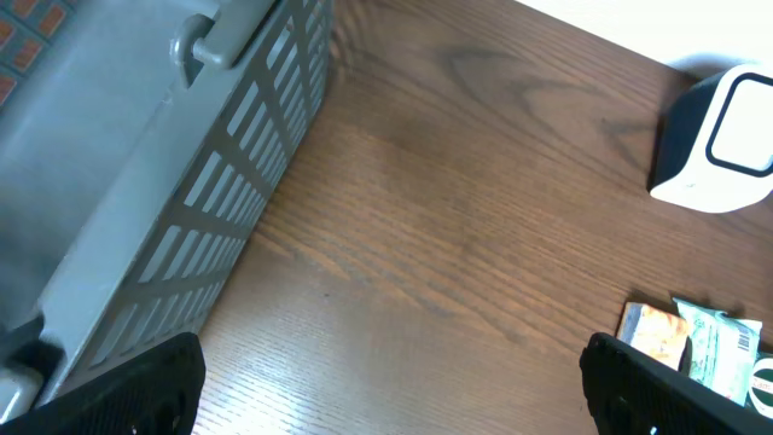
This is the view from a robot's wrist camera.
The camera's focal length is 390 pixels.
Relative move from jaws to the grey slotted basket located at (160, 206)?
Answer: left 7.9 cm, up 1.7 cm and forward 5.2 cm
